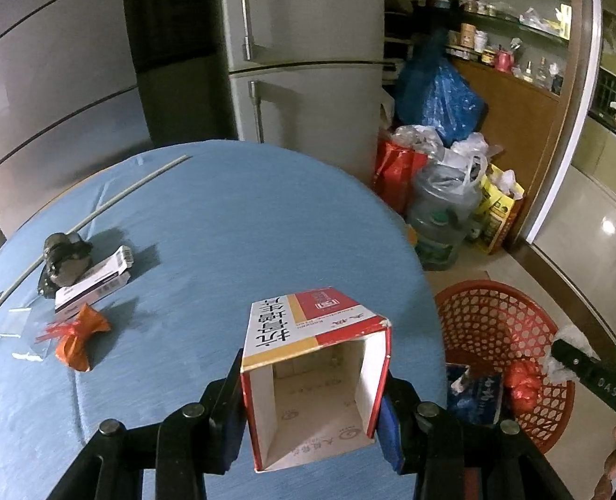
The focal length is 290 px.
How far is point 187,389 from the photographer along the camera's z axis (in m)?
0.197

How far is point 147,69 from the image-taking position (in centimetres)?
96.6

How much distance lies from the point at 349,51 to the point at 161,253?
0.808 m

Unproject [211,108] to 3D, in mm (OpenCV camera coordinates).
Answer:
(-465, -707, 1245)

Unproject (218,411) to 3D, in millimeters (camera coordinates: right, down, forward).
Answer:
(-25, 45, 69)

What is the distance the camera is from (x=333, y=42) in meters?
0.694

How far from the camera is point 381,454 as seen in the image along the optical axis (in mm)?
158

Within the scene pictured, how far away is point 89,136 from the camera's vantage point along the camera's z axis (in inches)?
20.87

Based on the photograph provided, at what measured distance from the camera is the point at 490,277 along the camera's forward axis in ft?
3.458

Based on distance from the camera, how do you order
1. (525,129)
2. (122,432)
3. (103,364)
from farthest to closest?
(525,129), (103,364), (122,432)

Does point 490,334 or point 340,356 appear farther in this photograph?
point 490,334

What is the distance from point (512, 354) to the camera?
0.333 m

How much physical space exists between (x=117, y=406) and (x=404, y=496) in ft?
0.785

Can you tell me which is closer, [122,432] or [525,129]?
[122,432]

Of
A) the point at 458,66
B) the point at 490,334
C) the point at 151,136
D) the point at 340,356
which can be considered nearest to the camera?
the point at 340,356

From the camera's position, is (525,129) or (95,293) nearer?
(95,293)

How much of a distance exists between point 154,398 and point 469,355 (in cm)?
43.7

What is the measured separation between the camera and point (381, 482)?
14.3cm

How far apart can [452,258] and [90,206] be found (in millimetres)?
1173

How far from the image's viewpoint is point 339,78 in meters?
0.779

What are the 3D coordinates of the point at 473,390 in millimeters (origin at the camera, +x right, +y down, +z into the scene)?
(241, 195, 329)

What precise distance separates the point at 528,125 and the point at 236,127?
3.673ft

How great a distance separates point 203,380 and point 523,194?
1308 mm
